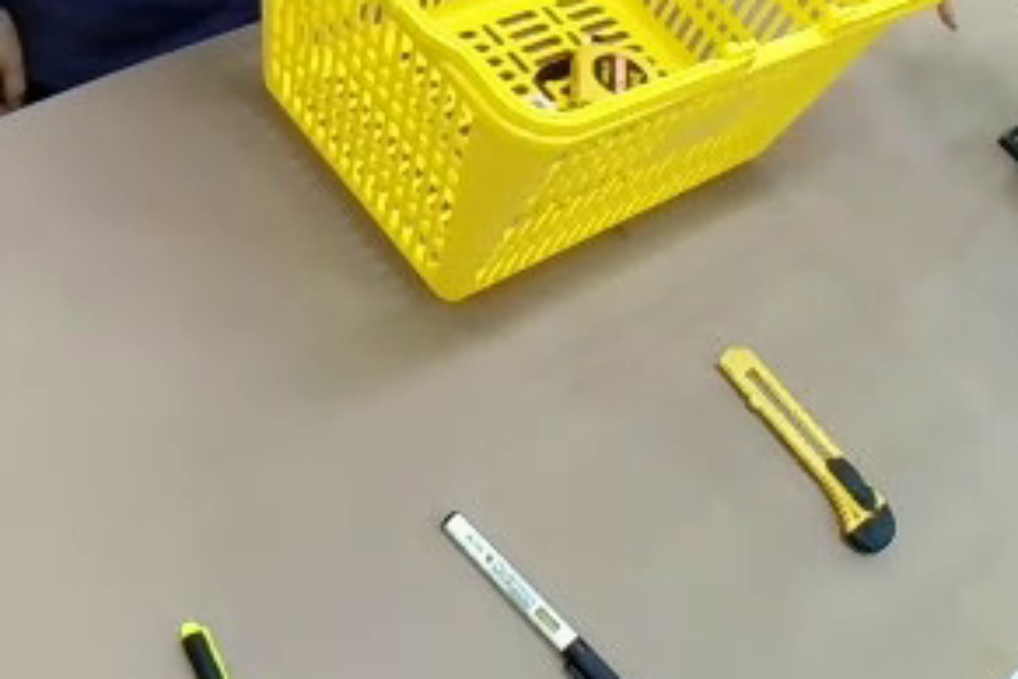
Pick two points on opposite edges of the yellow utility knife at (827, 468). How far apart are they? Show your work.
True span ~ 14.5 cm
Endpoints: (738, 347), (884, 547)
Span in the image = sqrt((884 - 738)**2 + (547 - 347)**2) = 248 px
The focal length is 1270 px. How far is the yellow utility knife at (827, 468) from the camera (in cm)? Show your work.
Distance from the camera = focal length * true span / span in the image = 1270 * 14.5 / 248 = 74.3 cm
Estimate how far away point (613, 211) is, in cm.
71.3
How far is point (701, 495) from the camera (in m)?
0.69
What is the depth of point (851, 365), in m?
0.79
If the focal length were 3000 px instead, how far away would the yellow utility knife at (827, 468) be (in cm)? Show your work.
Distance from the camera = focal length * true span / span in the image = 3000 * 14.5 / 248 = 175.4 cm
